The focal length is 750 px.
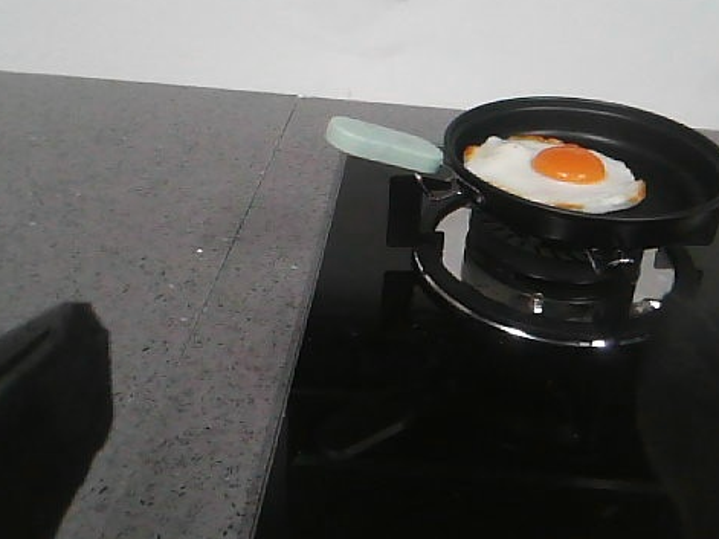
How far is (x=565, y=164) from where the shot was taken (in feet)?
1.440

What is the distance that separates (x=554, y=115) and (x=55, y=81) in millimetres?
476

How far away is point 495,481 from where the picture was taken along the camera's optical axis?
1.102ft

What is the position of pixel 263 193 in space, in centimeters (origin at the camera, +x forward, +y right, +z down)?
(55.4, -7.1, -5.6)

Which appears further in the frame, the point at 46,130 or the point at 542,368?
the point at 46,130

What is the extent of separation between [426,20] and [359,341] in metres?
0.375

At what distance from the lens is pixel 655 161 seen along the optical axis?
1.559 feet

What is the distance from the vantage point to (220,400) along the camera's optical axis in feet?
1.239

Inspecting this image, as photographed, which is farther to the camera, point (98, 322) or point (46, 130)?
point (46, 130)

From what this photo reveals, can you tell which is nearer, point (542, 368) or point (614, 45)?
point (542, 368)

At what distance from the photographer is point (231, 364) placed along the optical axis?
1.311 ft

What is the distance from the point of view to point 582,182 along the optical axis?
43.0 centimetres

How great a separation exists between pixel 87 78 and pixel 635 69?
52.3 cm

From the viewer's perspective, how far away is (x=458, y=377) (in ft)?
1.281

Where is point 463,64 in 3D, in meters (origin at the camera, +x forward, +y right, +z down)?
(0.691, 0.098, -0.193)

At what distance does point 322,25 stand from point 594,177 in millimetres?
347

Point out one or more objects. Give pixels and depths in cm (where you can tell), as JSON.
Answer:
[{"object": "fried egg", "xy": [559, 173], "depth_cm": 43.5}, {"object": "black glass hob", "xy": [414, 464]}, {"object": "grey speckled counter", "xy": [95, 219], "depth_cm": 51.1}, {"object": "pale green handle", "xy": [385, 142], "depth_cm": 37.1}, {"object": "black frying pan", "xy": [681, 180], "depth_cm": 45.0}]

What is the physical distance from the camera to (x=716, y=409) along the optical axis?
8.5cm
